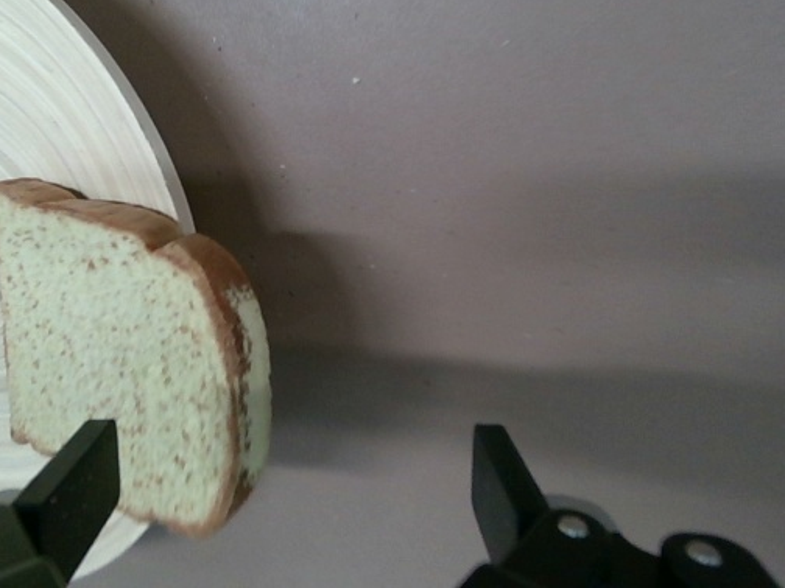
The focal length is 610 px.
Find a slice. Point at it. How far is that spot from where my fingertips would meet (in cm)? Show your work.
Where the fingertips would meet: at (300, 436), depth: about 16.4 cm
Slice: at (134, 352), depth: about 20.2 cm
Ahead = object depth - fingertip depth = 20.2 - 16.4 = 3.8 cm
Right of the fingertips: about -5.8 cm
Down from the fingertips: about -1.4 cm
Distance = sqrt(ahead^2 + right^2 + down^2) = sqrt(3.8^2 + (-5.8)^2 + (-1.4)^2) = 7.1 cm
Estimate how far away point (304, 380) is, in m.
0.250
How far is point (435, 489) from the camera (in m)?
0.240
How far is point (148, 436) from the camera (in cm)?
20.3
